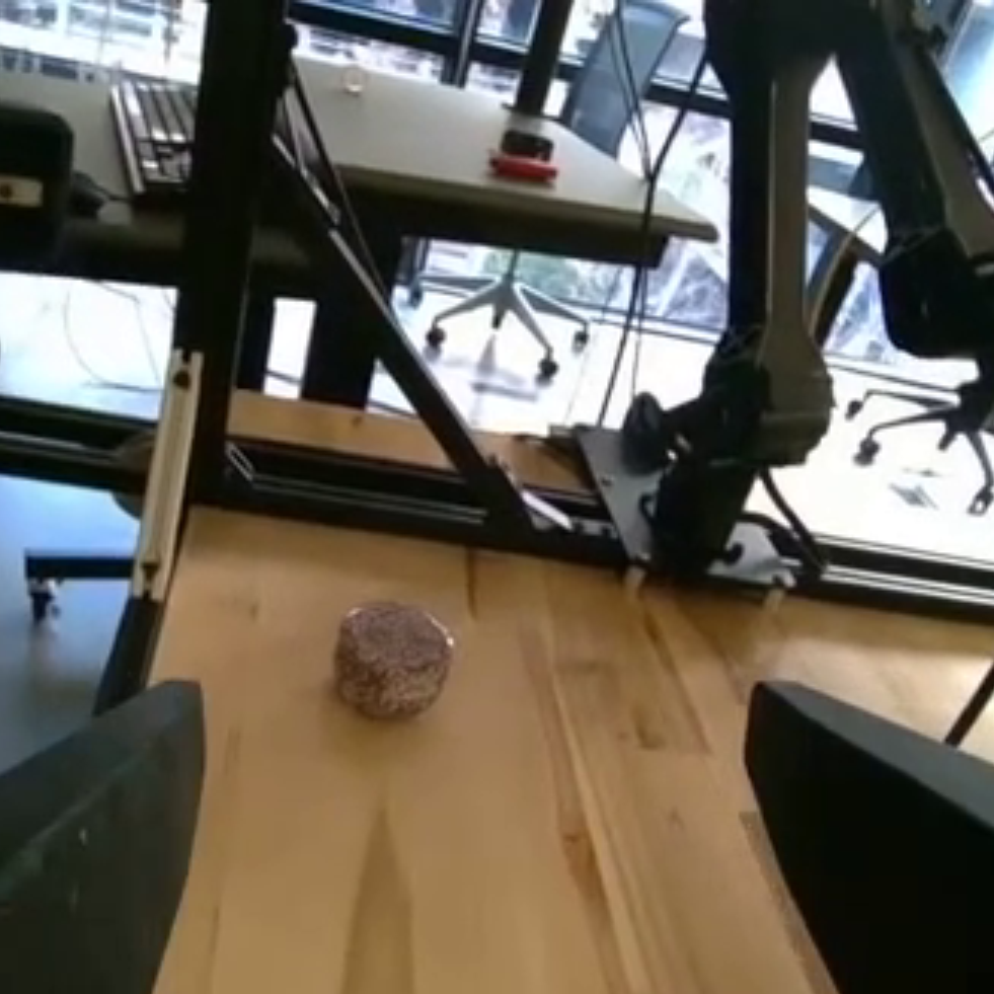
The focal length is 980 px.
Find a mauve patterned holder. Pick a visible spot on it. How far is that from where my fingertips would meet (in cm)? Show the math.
Where the fingertips would meet: pixel (497, 714), depth ≈ 10.9 cm
Mauve patterned holder: pixel (393, 639), depth ≈ 52.0 cm
Forward = object depth − fingertip depth = 52.0 − 10.9 = 41.1 cm
Right of the fingertips ≈ -1.5 cm
Down from the fingertips ≈ 3.0 cm
Total distance = √(forward² + right² + down²) = √(41.1² + (-1.5)² + 3.0²) = 41.2 cm
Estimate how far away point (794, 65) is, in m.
0.582
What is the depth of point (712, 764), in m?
0.548
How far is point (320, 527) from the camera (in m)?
0.667
